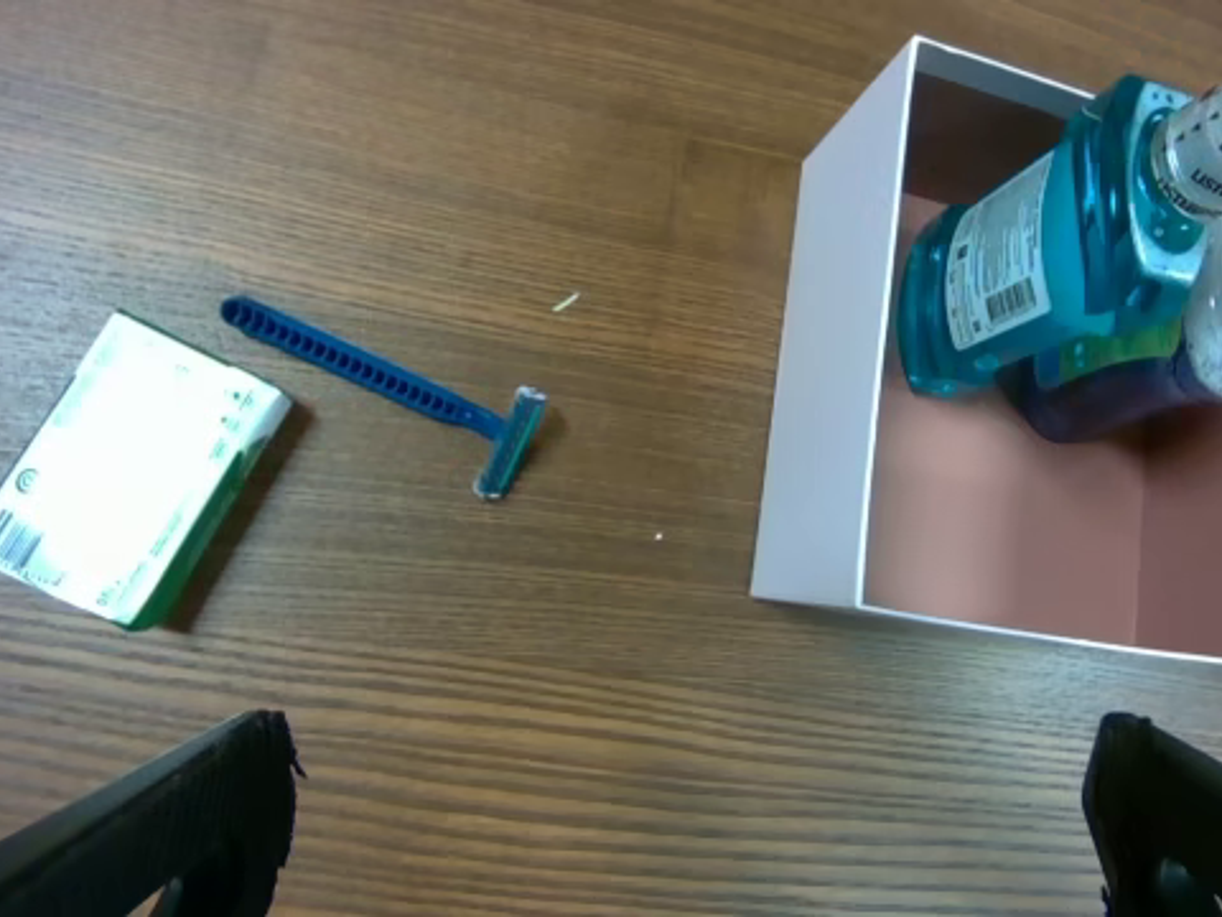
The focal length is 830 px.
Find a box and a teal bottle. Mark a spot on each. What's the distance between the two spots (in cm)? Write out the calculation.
Box: pixel (95, 526), depth ≈ 25.1 cm
Teal bottle: pixel (1057, 263), depth ≈ 25.9 cm
Gap in the image plane ≈ 30.9 cm
Depth gap = 25.9 − 25.1 = 0.8 cm
Distance = √(gap in the image plane² + depth gap²) = √(30.9² + 0.8²) = 30.9 cm
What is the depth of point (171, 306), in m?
0.29
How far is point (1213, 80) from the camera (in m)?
0.43
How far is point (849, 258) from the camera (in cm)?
28.8
